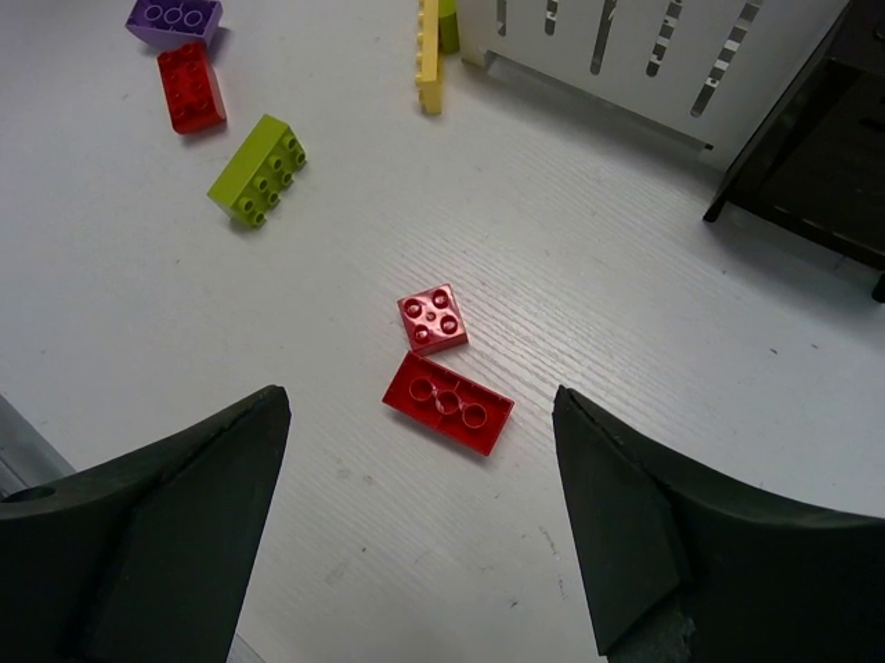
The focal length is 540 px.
Question: Taking image rows numbered from the top, is the row of the lime green lego at pixel (246,187) minus the row of the purple block at pixel (163,24) positive or negative?
Answer: Positive

Question: Would shifting the gripper slightly rightward, as seen by the camera, bring it nearer to the purple block at pixel (163,24)?
Answer: No

Question: If you cut out the purple block at pixel (163,24) and the long yellow lego at pixel (429,79) and pasted them in a row reversing their left-to-right order, which would be leftmost, the purple block at pixel (163,24) or the long yellow lego at pixel (429,79)?
Answer: The long yellow lego

Question: Held up as a printed transparency and seen from its printed side, which side of the lime green lego at pixel (246,187) would the long yellow lego at pixel (429,79) be on, right or left?
Answer: Right

